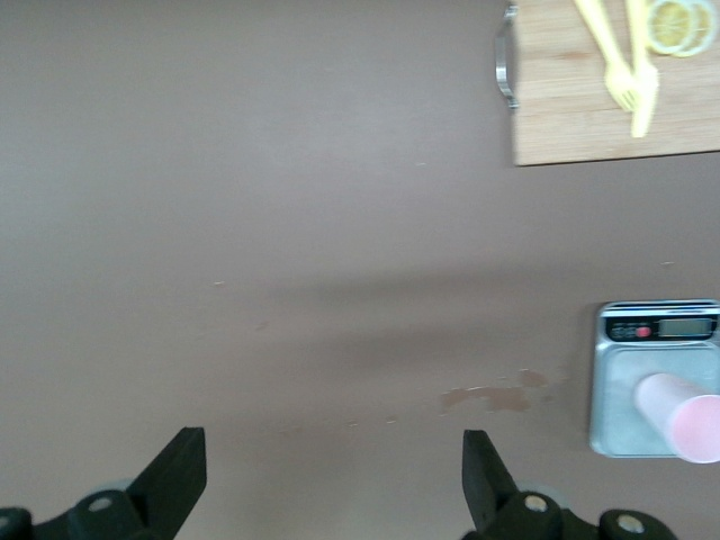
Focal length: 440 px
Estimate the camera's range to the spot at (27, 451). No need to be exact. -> 613 millimetres.
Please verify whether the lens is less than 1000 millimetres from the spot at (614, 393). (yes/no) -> Yes.
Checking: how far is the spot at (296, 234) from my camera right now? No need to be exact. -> 546 millimetres.
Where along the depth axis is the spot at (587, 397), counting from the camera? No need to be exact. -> 572 millimetres.
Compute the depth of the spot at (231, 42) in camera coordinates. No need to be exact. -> 506 millimetres.
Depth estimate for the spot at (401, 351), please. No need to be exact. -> 569 millimetres.
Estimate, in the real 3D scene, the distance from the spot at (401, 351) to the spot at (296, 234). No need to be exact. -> 202 millimetres.
